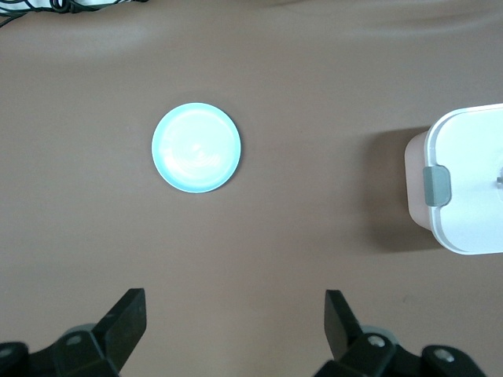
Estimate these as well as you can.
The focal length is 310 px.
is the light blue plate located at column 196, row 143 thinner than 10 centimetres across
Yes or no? no
